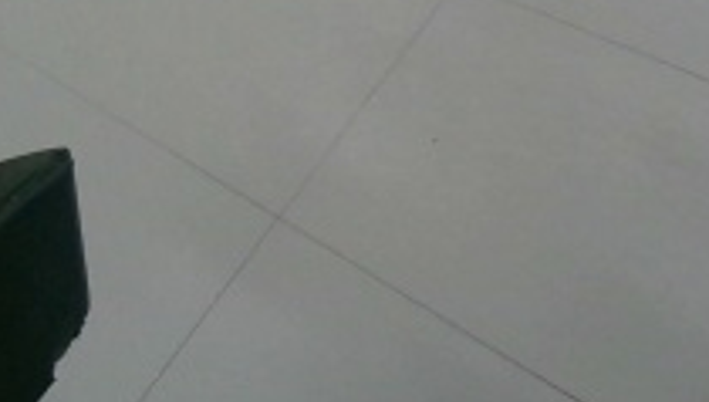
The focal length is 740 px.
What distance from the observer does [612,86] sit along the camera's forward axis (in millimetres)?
198

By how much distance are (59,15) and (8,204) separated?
19.0cm

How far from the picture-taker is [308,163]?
205 mm

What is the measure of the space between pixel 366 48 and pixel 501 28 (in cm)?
4.0

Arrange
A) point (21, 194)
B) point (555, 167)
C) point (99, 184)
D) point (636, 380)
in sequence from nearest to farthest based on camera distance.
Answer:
point (21, 194) → point (636, 380) → point (555, 167) → point (99, 184)

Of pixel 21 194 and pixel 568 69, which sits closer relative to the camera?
pixel 21 194

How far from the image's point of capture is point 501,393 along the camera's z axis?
0.172m

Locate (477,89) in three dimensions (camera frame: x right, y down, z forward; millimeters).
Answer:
(35, -32, 205)

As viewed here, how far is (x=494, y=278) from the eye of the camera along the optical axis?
18.3cm

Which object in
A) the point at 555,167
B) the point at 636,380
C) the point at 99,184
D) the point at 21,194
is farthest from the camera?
the point at 99,184

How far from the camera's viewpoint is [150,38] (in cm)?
23.3

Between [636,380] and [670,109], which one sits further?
[670,109]

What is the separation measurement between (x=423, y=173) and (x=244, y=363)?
0.218 feet

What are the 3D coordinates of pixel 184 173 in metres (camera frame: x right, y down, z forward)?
(-0.048, -0.008, 0.210)

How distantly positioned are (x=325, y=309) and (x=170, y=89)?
8.6 centimetres

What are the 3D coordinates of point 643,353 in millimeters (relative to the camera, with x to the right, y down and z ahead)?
(66, 34, 169)

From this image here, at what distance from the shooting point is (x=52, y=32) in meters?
0.242

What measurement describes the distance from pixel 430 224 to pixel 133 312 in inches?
3.17

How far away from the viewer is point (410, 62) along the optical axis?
213 millimetres

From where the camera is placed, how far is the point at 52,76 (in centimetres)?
23.3

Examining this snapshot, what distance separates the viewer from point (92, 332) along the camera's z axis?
7.67 inches

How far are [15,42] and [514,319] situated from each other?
0.183 m

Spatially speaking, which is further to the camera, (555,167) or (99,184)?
(99,184)
